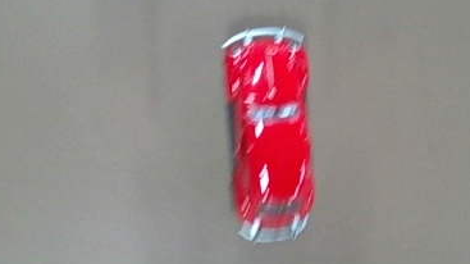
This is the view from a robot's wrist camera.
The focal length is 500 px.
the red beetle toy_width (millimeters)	42
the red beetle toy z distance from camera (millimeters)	267
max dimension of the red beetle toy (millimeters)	125
